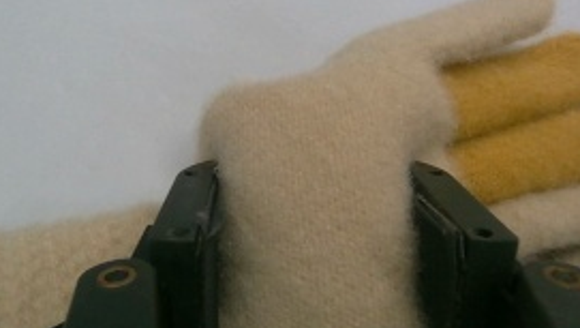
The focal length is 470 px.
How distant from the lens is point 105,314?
0.061 m

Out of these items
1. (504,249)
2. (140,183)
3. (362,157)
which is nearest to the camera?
(504,249)

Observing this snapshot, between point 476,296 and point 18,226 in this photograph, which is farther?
point 18,226

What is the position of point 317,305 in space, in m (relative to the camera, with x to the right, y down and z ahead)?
(0.005, 0.025, 0.083)

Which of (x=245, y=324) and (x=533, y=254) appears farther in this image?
(x=533, y=254)

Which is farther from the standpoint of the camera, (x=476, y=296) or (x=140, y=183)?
(x=140, y=183)

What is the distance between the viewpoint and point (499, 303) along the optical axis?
0.074 meters

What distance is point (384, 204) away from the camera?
3.53 inches

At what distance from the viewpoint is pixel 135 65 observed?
0.141m

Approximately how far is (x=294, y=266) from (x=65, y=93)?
0.303 feet

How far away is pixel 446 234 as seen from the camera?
0.255ft

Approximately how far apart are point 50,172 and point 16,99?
1.11 inches

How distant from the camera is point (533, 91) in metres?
0.127

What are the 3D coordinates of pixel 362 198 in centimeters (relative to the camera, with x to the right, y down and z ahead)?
(1.4, 0.7, 9.0)

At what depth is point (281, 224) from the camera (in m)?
0.088

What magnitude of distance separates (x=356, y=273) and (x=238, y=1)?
4.26 inches

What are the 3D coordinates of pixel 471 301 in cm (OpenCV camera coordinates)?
(2.9, 2.2, 7.5)

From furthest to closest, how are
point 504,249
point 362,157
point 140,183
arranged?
1. point 140,183
2. point 362,157
3. point 504,249

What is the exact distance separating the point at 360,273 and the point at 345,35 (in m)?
0.092

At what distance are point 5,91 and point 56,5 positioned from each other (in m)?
0.036

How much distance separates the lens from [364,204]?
0.089m

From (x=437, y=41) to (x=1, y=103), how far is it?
124mm

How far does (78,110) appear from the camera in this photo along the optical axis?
0.132 m
